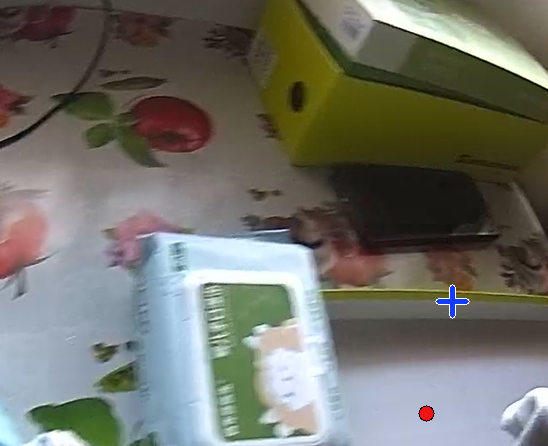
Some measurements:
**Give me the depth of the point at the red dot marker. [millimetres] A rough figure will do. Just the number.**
323

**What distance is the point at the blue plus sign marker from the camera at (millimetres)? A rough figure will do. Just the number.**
358

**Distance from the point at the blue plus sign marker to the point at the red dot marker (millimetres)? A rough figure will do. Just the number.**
83

